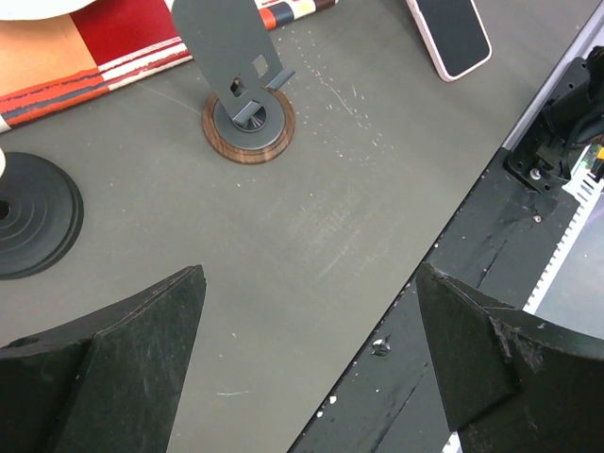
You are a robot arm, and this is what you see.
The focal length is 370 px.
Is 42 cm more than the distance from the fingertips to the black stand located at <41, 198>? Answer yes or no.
yes
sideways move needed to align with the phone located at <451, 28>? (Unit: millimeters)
165 to the right
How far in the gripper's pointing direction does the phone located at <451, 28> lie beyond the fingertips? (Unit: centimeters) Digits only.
37.3
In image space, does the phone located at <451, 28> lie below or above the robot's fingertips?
above
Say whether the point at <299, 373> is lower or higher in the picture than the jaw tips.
lower
